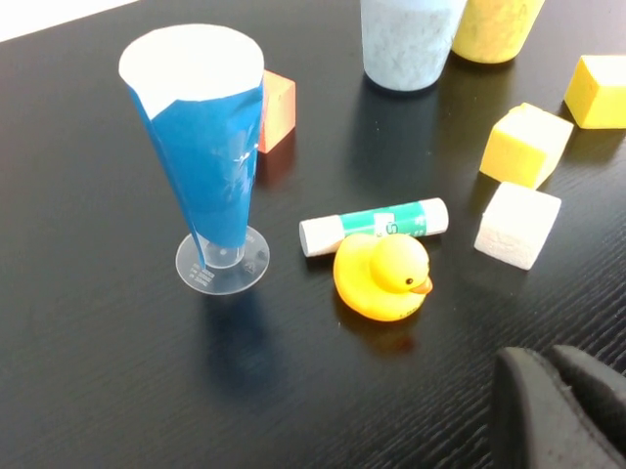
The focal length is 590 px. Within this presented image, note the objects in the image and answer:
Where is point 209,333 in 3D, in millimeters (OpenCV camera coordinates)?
(-54, 48, 306)

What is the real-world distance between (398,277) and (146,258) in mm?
147

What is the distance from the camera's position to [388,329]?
310mm

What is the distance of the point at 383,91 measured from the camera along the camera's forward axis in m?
0.460

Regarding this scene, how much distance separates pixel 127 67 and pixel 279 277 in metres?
0.144

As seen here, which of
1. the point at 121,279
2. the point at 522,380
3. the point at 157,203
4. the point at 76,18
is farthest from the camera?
the point at 76,18

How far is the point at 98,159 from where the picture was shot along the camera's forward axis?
39.9cm

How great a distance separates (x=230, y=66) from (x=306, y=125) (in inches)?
7.70

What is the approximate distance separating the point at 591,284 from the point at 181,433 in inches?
9.09

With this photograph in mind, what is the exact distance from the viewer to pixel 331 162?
40.1 cm

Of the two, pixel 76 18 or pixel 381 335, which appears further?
pixel 76 18

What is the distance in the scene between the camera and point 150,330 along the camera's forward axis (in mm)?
307

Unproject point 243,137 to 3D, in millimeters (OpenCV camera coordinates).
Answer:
(-30, -43, 246)

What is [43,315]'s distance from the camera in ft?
1.027

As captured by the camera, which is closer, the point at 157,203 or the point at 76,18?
the point at 157,203

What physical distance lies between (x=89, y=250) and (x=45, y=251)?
24 millimetres

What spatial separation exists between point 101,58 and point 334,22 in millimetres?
201

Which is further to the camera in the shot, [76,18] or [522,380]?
[76,18]

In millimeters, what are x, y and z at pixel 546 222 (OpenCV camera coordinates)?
(123, -10, 320)

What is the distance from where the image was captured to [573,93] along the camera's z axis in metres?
0.433

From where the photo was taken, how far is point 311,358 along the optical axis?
0.976 feet

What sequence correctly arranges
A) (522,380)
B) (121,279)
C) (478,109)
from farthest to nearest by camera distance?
(478,109), (121,279), (522,380)

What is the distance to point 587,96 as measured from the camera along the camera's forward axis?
0.412m
